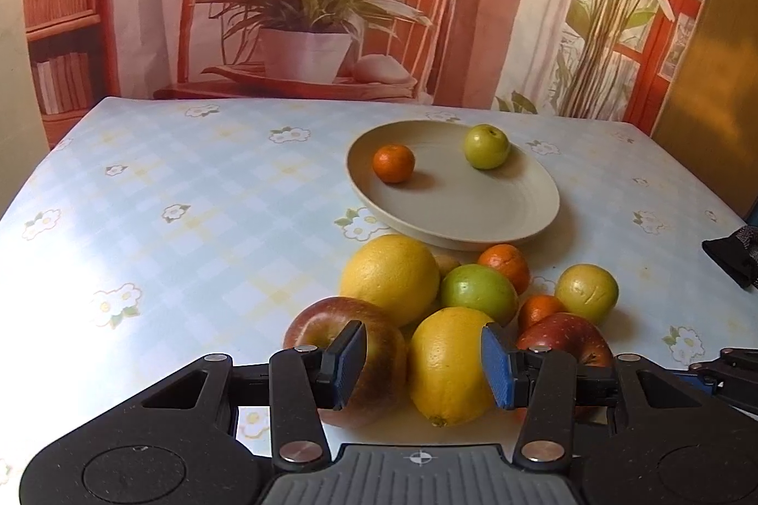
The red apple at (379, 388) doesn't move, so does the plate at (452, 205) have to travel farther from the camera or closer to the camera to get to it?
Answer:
closer
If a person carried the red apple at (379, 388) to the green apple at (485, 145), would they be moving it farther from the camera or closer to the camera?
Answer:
farther
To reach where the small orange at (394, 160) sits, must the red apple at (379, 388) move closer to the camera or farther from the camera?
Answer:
farther
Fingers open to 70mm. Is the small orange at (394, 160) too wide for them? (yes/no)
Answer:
no
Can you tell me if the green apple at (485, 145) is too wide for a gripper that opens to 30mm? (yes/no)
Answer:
yes
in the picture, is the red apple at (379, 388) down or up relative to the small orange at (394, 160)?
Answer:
down
